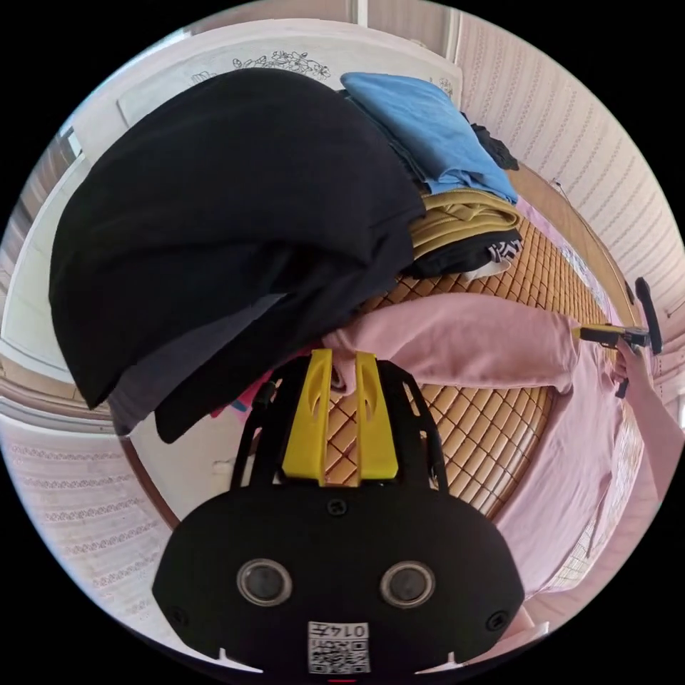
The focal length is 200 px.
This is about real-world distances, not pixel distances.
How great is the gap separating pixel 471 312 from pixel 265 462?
0.323 metres

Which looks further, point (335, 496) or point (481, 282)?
point (481, 282)

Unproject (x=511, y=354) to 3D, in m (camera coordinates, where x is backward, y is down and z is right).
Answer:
(-0.267, 0.008, 0.272)

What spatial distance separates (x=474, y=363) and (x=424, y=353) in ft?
0.271

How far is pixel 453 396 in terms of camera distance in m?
0.264

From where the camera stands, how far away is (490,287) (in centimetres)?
31.7

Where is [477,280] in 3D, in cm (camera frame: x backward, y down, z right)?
(-31.9, -13.1, 24.5)

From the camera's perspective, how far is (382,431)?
0.074 metres

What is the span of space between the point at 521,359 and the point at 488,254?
185 millimetres

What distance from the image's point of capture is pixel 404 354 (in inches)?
10.25

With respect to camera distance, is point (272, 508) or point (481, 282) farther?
point (481, 282)

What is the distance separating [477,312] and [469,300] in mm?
23

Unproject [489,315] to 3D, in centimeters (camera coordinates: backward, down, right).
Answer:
(-28.0, -5.8, 23.5)

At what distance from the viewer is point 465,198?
0.567ft

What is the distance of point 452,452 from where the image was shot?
0.245 meters

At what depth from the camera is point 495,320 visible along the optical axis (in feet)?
0.917

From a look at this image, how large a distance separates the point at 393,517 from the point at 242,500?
1.69 inches

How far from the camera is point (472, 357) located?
26.4 cm

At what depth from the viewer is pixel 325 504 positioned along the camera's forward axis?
1.81 inches

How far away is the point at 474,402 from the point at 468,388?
24mm
